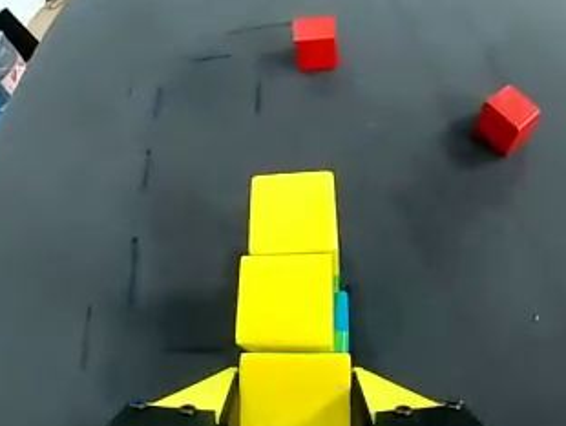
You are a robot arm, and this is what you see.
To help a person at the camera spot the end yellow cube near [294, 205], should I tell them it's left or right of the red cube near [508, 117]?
left
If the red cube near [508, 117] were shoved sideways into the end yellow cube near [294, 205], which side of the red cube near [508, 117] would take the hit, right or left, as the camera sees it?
left
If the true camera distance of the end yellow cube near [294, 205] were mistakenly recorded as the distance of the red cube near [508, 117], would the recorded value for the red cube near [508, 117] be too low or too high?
too low
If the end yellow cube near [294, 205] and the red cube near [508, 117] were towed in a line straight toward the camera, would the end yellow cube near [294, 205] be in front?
yes
